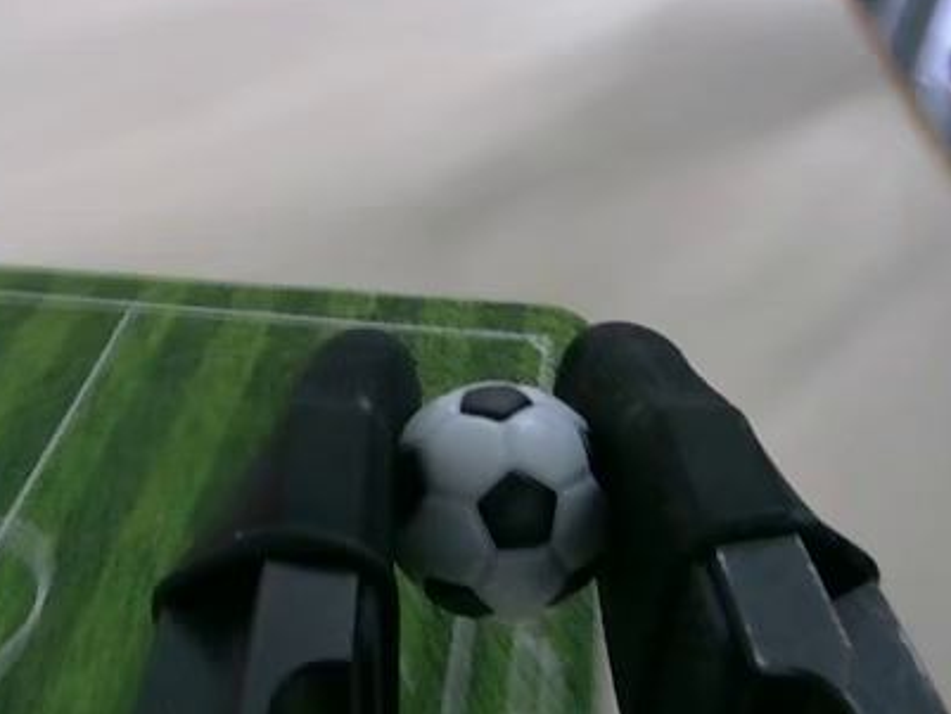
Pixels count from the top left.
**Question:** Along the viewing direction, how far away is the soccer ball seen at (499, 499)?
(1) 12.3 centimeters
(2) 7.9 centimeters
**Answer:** 2

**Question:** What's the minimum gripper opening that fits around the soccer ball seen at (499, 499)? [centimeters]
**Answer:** 1.6 centimeters.

